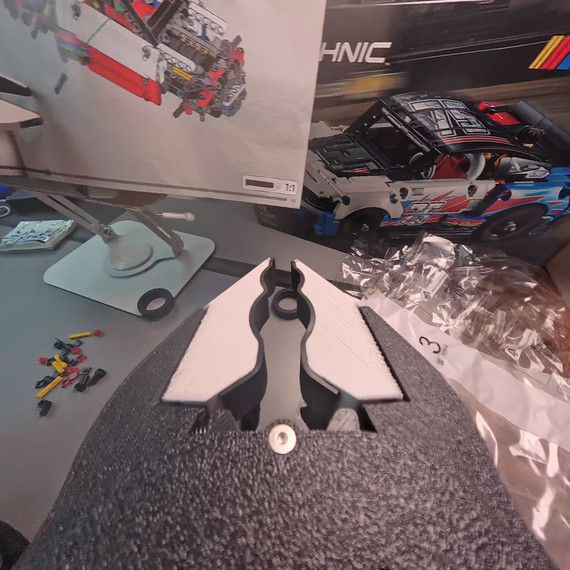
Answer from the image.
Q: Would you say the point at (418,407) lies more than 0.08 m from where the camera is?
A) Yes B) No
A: B
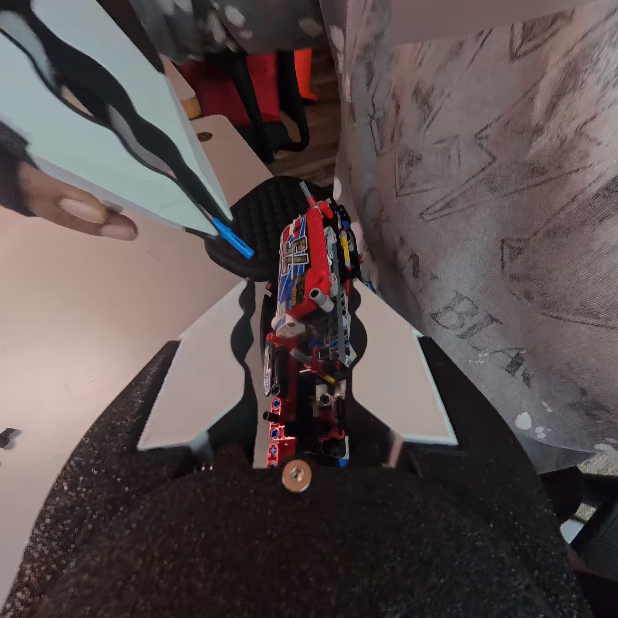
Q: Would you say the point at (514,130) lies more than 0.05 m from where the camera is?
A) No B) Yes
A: B
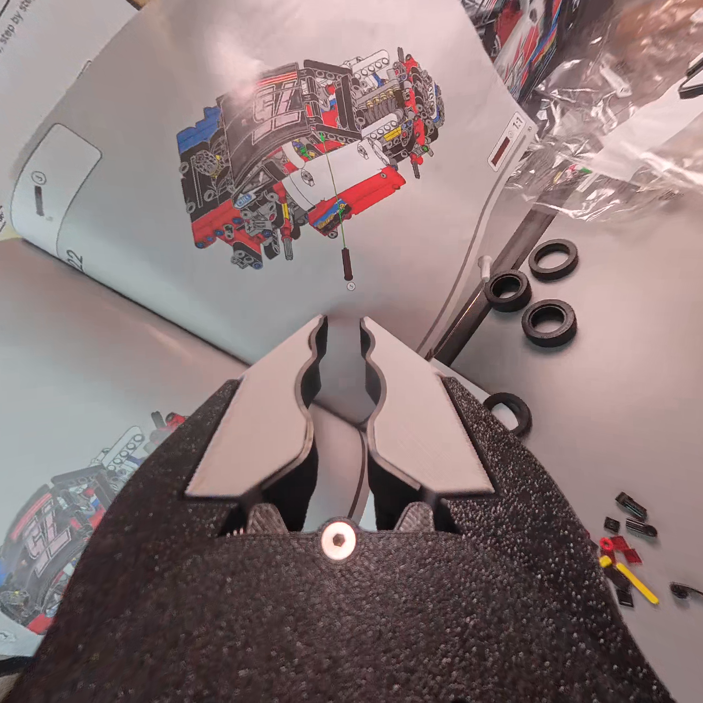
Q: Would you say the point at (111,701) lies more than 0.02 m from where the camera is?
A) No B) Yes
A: B
